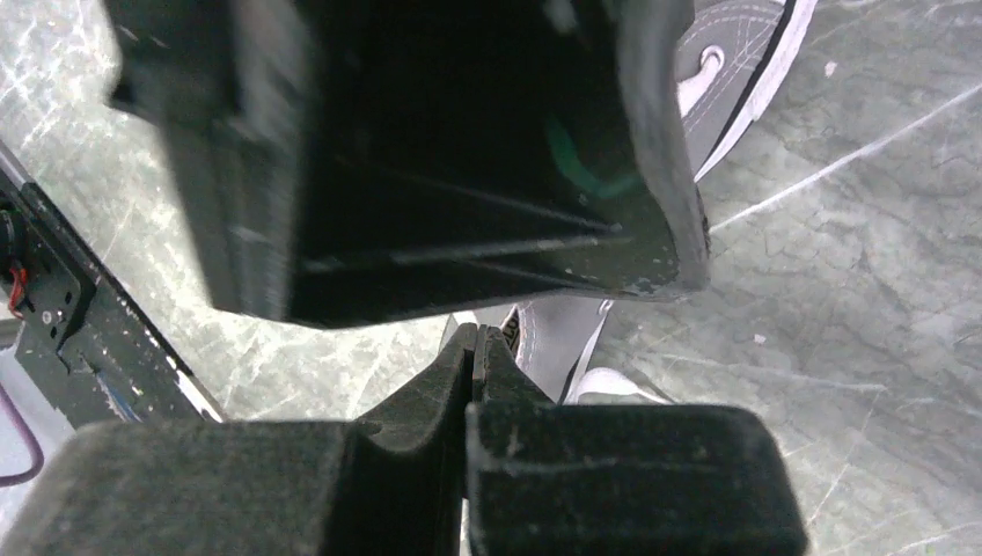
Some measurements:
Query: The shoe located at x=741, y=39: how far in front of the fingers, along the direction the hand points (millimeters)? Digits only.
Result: 84
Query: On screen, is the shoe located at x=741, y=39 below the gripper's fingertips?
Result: no
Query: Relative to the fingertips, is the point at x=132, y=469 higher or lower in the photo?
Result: lower
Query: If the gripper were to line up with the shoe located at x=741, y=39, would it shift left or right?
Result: right
